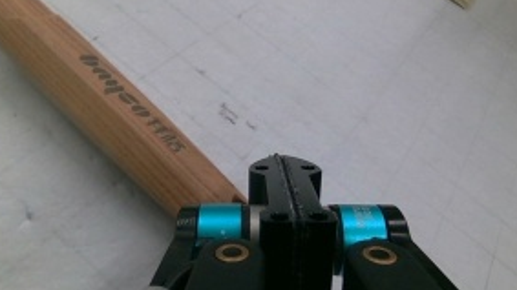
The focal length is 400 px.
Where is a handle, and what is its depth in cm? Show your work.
Pixel: (79, 79)
Edge pixels: (80, 126), (125, 80)
Apparent span = sqrt((125 - 80)^2 + (126 - 80)^2) = 64 px
True span ≈ 1.8 cm
Depth = focal length * true span / apparent span = 400 * 1.8 / 64 = 11.2 cm
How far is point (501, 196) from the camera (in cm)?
17.5
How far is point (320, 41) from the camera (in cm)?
19.1
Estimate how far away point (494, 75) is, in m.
0.226
